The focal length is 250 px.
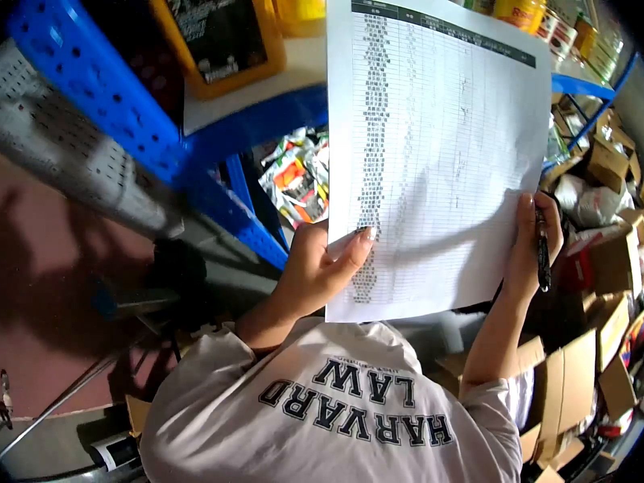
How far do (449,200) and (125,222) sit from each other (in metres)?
1.361

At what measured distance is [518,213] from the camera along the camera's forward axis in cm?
18.8

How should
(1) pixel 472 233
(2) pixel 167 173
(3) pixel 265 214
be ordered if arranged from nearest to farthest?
1. (1) pixel 472 233
2. (2) pixel 167 173
3. (3) pixel 265 214

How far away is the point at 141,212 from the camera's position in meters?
1.058

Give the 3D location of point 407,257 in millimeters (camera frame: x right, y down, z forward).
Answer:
(74, 13, 204)

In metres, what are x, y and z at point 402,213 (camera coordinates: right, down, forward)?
(0.065, -0.023, 0.193)

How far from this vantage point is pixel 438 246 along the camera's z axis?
201 millimetres

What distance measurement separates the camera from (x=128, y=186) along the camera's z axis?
0.892 m

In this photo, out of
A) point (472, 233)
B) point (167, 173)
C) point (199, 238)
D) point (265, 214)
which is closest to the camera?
point (472, 233)

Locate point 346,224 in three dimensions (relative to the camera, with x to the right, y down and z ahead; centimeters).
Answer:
(1.9, -1.3, 19.3)

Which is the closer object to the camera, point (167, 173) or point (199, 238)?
point (167, 173)

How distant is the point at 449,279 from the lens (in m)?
0.217

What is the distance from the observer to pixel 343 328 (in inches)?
16.98

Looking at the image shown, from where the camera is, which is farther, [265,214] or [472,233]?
[265,214]

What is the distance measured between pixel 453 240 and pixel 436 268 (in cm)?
3.0

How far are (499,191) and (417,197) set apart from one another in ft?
0.292

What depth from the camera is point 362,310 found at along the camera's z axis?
8.84 inches

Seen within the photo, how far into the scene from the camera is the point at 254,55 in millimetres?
178

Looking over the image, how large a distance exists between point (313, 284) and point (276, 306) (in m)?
0.054

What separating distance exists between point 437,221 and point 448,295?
84mm

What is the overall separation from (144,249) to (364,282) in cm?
129.4

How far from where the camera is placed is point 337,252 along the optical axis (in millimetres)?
205
